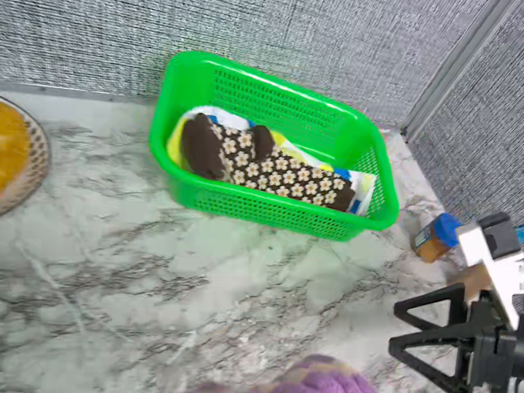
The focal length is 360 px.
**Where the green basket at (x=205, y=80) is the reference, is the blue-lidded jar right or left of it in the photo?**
Right.

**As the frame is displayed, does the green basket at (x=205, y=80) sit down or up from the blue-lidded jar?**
Up.

